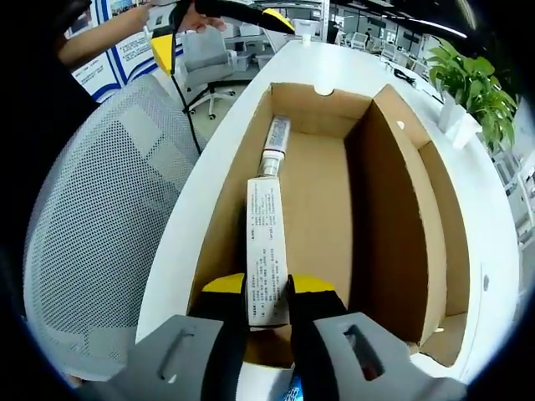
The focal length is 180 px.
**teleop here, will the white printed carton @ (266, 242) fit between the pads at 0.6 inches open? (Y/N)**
N

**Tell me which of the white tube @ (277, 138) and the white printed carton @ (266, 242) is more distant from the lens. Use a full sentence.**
Comparing the white tube @ (277, 138) with the white printed carton @ (266, 242), the object at greater depth is the white tube.

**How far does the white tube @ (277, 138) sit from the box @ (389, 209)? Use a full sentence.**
A string stretched from the box @ (389, 209) to the white tube @ (277, 138) would measure 6.5 inches.

